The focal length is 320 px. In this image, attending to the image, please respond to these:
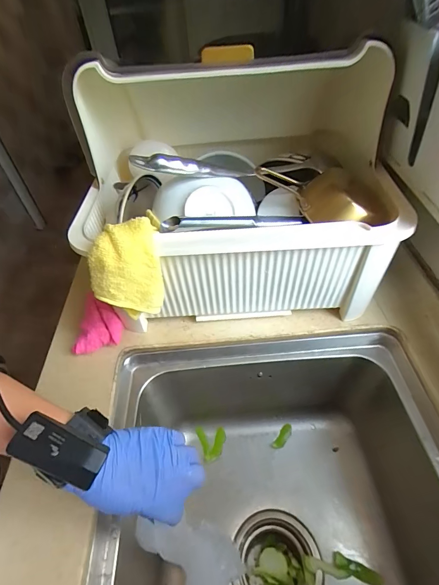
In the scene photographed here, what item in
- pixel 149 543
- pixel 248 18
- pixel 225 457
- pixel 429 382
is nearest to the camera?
pixel 149 543

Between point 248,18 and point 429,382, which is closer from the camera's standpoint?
point 429,382

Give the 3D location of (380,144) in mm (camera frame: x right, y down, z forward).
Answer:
(217, -199, 431)

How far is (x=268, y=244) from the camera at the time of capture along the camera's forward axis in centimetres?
36.7

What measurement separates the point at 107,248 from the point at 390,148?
1.251ft

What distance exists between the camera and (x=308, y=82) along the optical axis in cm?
40.8

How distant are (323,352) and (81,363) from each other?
374 mm

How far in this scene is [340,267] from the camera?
1.353 feet

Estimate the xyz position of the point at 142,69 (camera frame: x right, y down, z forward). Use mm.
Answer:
(-89, -260, 374)

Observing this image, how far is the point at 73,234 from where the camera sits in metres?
0.403

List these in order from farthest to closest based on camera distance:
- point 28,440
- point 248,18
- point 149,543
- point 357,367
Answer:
point 248,18 > point 357,367 > point 149,543 > point 28,440

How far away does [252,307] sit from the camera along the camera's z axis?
0.480m

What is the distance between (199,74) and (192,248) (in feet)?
0.646

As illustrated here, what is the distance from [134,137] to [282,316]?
0.368 m

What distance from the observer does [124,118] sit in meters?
0.467

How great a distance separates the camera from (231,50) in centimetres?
34.3

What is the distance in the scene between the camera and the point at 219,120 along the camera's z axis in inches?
19.08

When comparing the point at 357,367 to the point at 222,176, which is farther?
the point at 357,367

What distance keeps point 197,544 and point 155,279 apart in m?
0.356

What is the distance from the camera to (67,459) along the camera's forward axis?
0.783 ft

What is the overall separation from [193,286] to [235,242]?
0.316 feet

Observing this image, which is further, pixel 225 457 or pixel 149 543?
pixel 225 457

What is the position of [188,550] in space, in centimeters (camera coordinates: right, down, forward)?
(-4.0, 33.7, 41.8)
